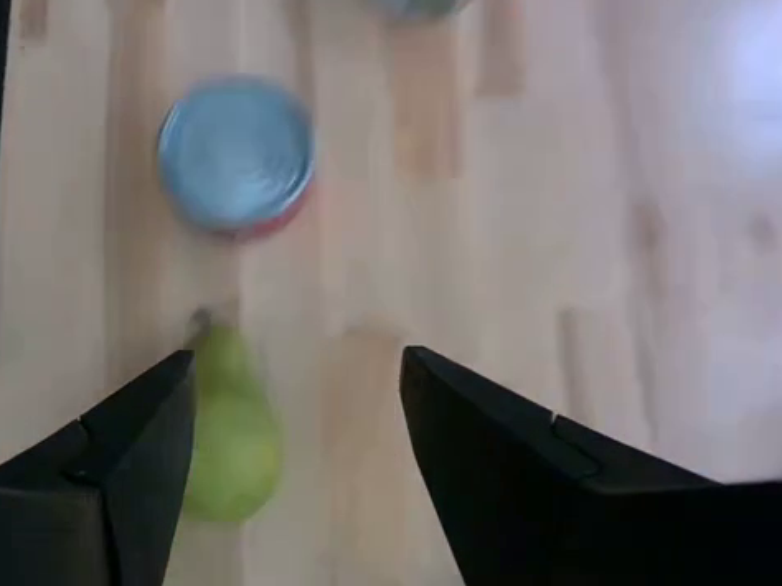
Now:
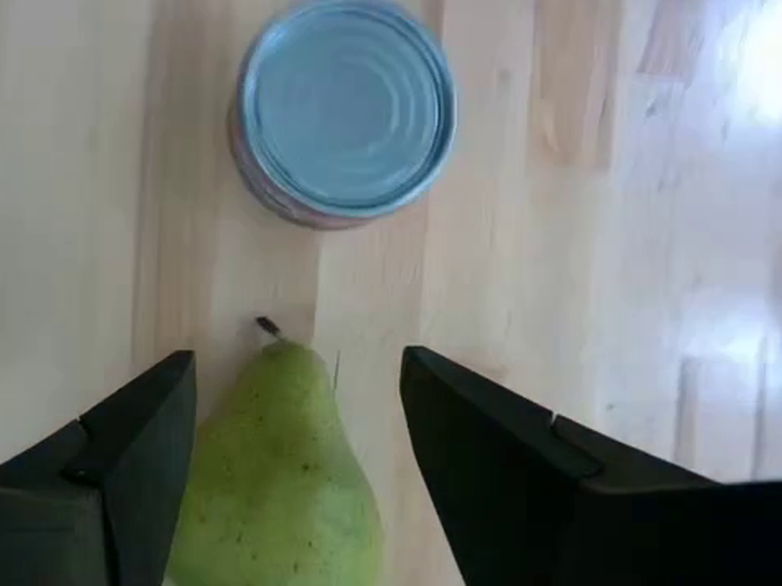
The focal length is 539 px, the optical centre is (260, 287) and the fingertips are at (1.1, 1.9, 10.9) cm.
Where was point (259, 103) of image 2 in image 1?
[173, 159]
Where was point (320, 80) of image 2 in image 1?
[213, 137]
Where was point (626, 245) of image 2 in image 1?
[487, 226]
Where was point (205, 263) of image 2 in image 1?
[155, 276]
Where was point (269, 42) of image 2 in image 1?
[172, 118]
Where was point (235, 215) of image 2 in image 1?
[173, 240]
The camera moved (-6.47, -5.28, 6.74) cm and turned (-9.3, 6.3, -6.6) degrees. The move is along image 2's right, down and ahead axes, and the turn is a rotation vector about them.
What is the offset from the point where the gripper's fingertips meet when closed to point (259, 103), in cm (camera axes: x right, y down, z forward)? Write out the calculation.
In image 1: (173, 159)
Lens distortion: small
Without the rotation = (173, 159) rotated by (9.3, -6.3, 6.6) degrees = (126, 44)
Shift in x = 126 − 259 = -133 px
Pixels from centre = 126 − 260 = -134 px
Depth = (focal length × move right − pixels from centre × move ahead) / shift = (539 × (-6.47) − (-134) × 6.74) / (-133) = (-3487.33 − (-903.16)) / (-133) = -2584.17 / (-133) = 19.4 cm
Right of the camera = (x − centre x) × depth / focal length = (259 − 260) × 19.4 / 539 = 0.0 cm
Down from the camera = (y − centre y) × depth / focal length = (103 − 287) × 19.4 / 539 = -6.6 cm
Offset = (right, down, depth) − fingertips = (0.0, -6.6, 19.4) − (1.1, 1.9, 10.9) = (-1.1, -8.5, 8.5) cm
Between the fingers? no
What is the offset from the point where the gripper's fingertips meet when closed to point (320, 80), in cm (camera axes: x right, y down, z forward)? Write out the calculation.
In image 1: (213, 137)
Lens distortion: small
Without the rotation = (213, 137) rotated by (9.3, -6.3, 6.6) degrees = (172, 26)
Shift in x = 172 − 320 = -148 px
Pixels from centre = 172 − 260 = -88 px
Depth = (focal length × move right − pixels from centre × move ahead) / shift = (539 × (-6.47) − (-88) × 6.74) / (-148) = (-3487.33 − (-593.12)) / (-148) = -2894.21 / (-148) = 19.6 cm
Right of the camera = (x − centre x) × depth / focal length = (320 − 260) × 19.6 / 539 = 2.2 cm
Down from the camera = (y − centre y) × depth / focal length = (80 − 287) × 19.6 / 539 = -7.5 cm
Offset = (right, down, depth) − fingertips = (2.2, -7.5, 19.6) − (1.1, 1.9, 10.9) = (1.1, -9.4, 8.7) cm
Between the fingers? no
